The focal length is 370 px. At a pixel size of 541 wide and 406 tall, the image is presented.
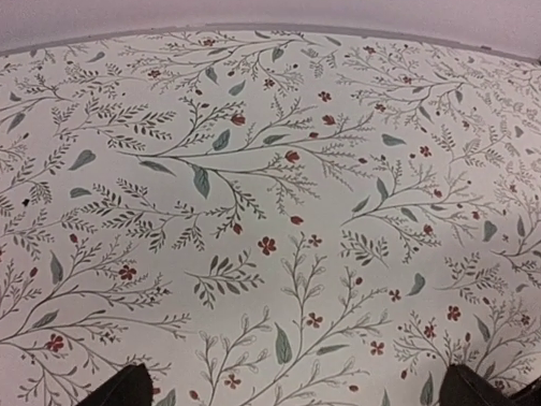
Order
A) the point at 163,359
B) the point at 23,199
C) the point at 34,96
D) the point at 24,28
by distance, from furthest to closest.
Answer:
the point at 24,28, the point at 34,96, the point at 23,199, the point at 163,359

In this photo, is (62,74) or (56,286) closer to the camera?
(56,286)

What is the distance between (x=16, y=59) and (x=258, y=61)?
343mm

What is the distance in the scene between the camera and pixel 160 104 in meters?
0.393

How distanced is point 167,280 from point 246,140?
0.553 feet

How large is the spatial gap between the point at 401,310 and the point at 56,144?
1.286 ft

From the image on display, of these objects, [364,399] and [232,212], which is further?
[232,212]

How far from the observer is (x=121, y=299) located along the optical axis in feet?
0.941

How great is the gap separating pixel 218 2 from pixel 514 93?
20.64 inches

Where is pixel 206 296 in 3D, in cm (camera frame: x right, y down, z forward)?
(-5.4, 7.9, 30.0)

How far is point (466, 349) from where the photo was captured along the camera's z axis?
304mm

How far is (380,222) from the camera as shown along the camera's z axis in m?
0.360

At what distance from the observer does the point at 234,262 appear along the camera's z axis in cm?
31.9

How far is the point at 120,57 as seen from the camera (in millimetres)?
424

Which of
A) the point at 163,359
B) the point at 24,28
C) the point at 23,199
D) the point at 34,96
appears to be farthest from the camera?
the point at 24,28

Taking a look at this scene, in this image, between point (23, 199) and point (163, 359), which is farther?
point (23, 199)

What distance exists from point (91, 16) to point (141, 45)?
9.6 centimetres

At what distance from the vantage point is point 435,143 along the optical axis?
16.91 inches

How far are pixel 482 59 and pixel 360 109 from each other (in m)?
0.345

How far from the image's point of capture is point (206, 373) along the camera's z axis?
269 millimetres

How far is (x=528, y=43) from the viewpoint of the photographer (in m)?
0.614

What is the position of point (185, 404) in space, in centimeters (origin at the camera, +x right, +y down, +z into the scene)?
(-6.9, 15.8, 25.4)

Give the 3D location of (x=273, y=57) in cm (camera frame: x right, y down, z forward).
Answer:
(0.2, -19.2, 46.0)
